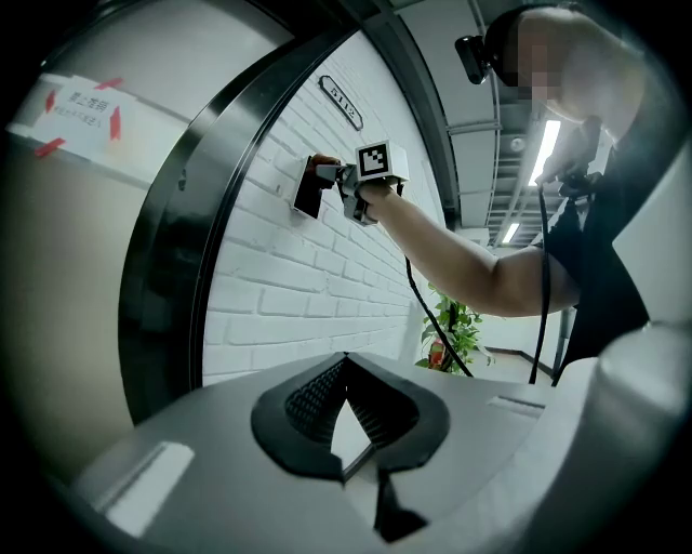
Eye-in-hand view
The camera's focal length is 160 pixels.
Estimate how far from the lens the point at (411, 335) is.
132.9 centimeters

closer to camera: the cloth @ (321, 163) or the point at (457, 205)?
The cloth @ (321, 163)

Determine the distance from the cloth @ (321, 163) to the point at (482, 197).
330.2 centimeters

